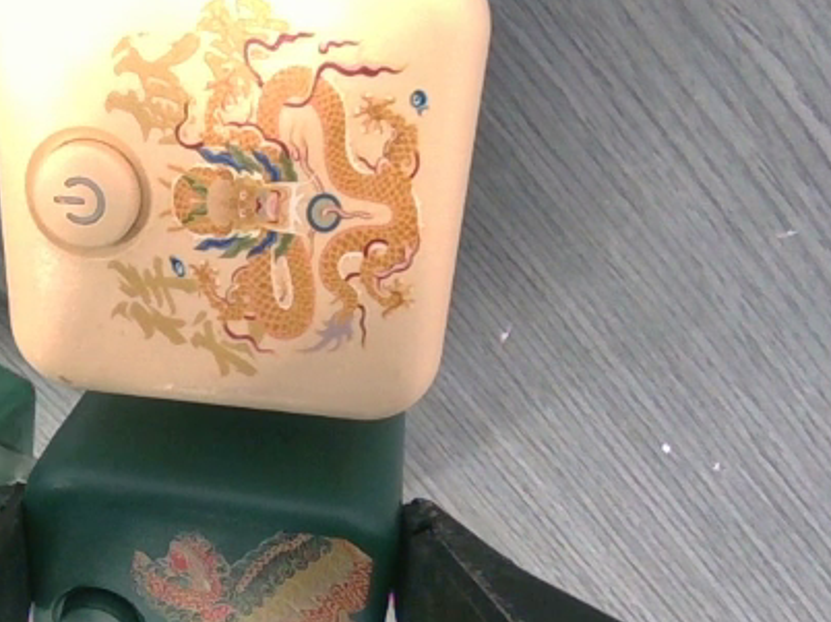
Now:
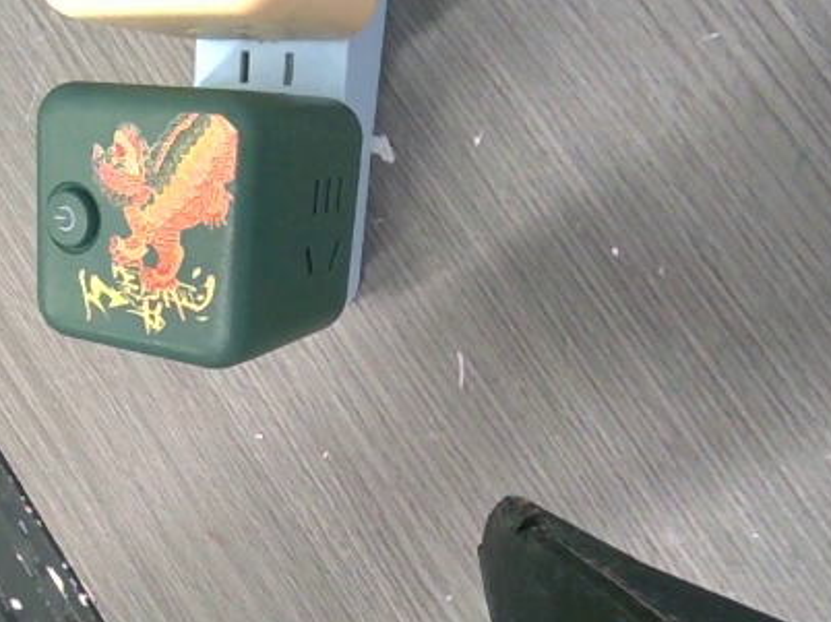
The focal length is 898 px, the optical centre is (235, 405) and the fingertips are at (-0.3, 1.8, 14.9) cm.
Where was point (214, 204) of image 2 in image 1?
out of view
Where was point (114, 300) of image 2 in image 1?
out of view
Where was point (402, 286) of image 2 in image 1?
[417, 489]
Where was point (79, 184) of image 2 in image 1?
[112, 592]
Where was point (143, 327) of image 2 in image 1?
out of view
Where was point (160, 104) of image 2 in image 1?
[247, 518]
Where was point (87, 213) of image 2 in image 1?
out of view
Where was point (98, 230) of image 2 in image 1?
out of view
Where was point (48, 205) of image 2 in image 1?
[63, 620]
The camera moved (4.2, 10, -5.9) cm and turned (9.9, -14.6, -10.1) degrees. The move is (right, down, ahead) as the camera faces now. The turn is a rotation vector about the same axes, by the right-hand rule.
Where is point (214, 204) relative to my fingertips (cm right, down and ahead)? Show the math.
Match in image 1: out of view, so can't triangulate
Depth by eye: about 17.7 cm
Right of the camera = (x - centre x) * depth / focal length = (214 - 235) * 17.7 / 898 = -0.4 cm
Down from the camera = (y - centre y) * depth / focal length = (204 - 405) * 17.7 / 898 = -4.0 cm
From the fingertips = (right, down, depth) - fingertips = (-0.4, -4.0, 17.7) - (-0.3, 1.8, 14.9) = (-0.1, -5.8, 2.8) cm
Is that point where the fingertips would close? no
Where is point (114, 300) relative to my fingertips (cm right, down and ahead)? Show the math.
Match in image 1: out of view, so can't triangulate
Depth by eye: about 19.5 cm
Right of the camera = (x - centre x) * depth / focal length = (114 - 235) * 19.5 / 898 = -2.6 cm
Down from the camera = (y - centre y) * depth / focal length = (300 - 405) * 19.5 / 898 = -2.3 cm
From the fingertips = (right, down, depth) - fingertips = (-2.6, -2.3, 19.5) - (-0.3, 1.8, 14.9) = (-2.3, -4.1, 4.6) cm
Is that point where the fingertips would close? no
